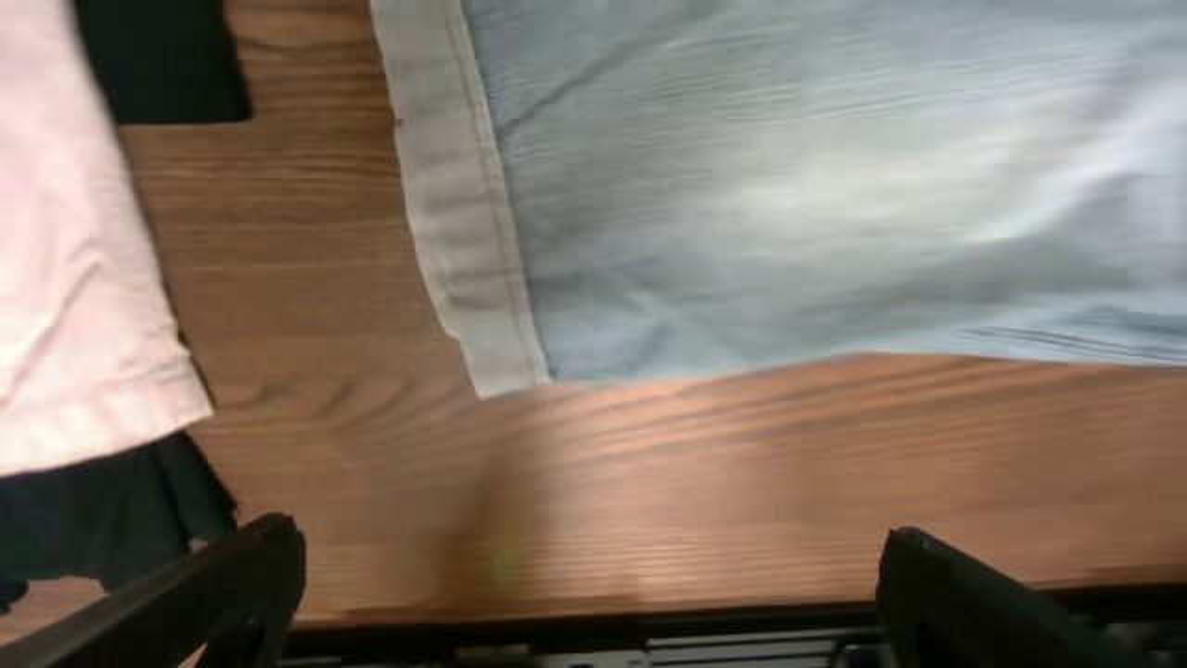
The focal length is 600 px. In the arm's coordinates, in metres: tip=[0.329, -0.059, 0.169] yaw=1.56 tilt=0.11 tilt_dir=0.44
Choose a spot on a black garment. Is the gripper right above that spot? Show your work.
Black garment: at (158, 43)
Spot straight below the gripper: (574, 185)
Error right in the image ≈ -0.147 m
Error up in the image ≈ 0.054 m
Image right, in the arm's axes = (cos(yaw), sin(yaw)) = (cos(1.56), sin(1.56)) = (0.011, 1.000)
Image up, in the arm's axes = (-sin(yaw), cos(yaw)) = (-1.000, 0.011)
Move = error right × image right + error up × image up = -0.147 × (0.011, 1.000) + 0.054 × (-1.000, 0.011) = (-0.056, -0.146) m
New position = tip + move = (0.329, -0.059) + (-0.056, -0.146) = (0.273, -0.205) m
Distance to move = √((-0.056)² + (-0.146)²) = 0.156 m
Lined up (within 0.02 m)? 0.156 ≥ 0.02, so no
